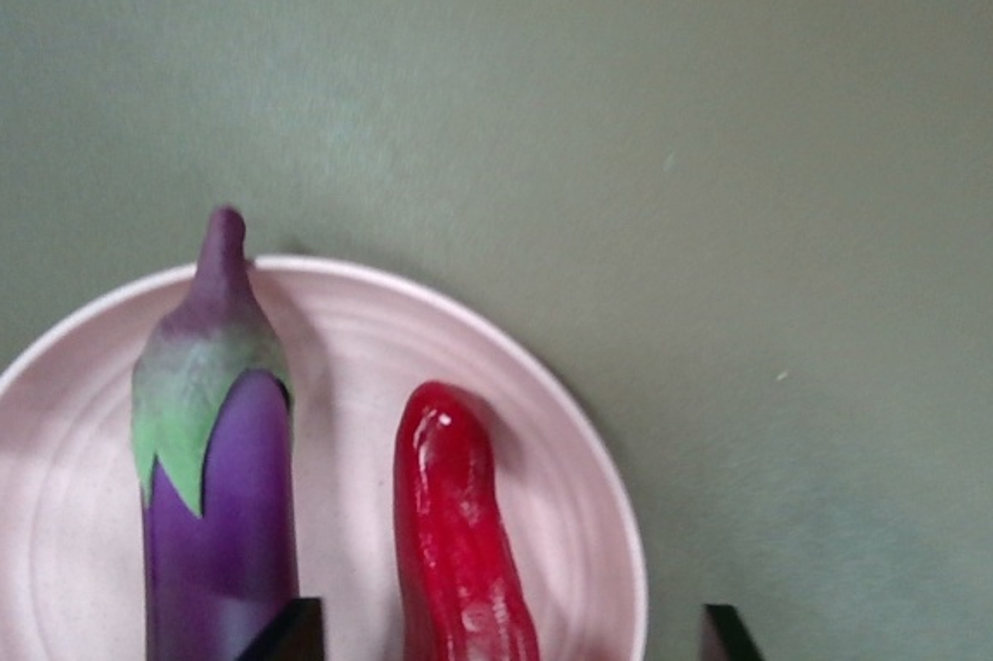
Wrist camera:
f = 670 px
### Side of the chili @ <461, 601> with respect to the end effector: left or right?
Left!

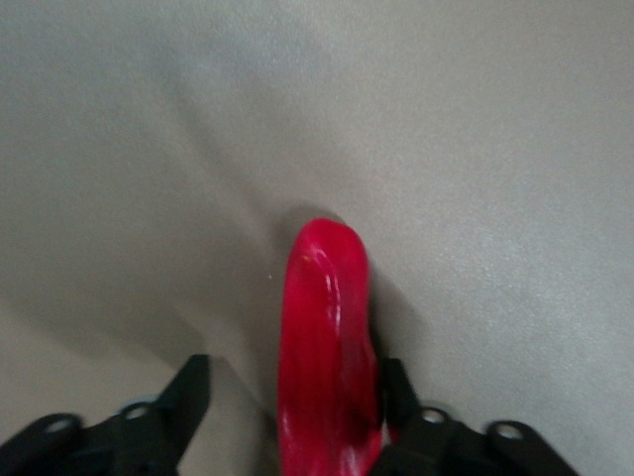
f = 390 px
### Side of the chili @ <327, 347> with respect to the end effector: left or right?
Right!

